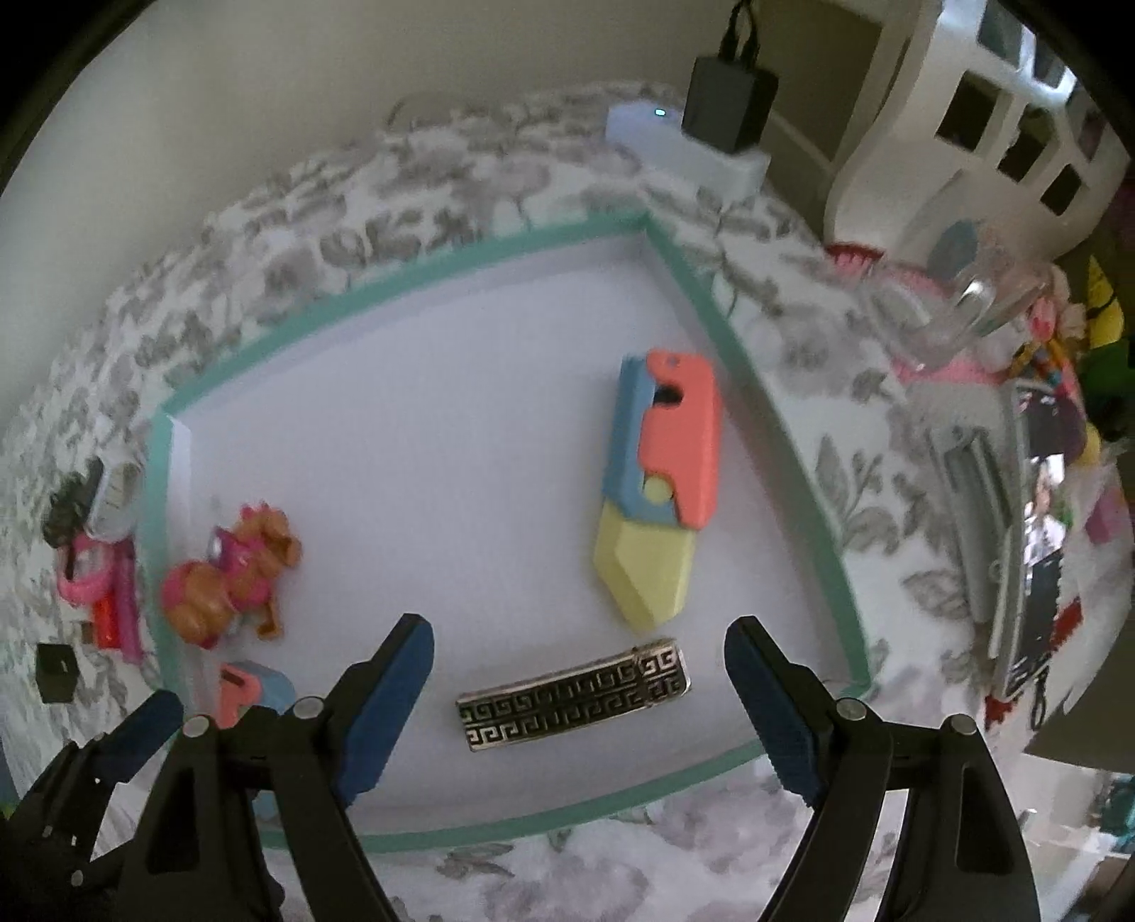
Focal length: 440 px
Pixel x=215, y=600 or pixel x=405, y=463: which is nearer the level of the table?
pixel x=405, y=463
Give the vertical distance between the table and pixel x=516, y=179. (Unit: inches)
0
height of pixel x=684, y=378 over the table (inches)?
1
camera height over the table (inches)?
7
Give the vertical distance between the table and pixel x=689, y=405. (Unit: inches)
1
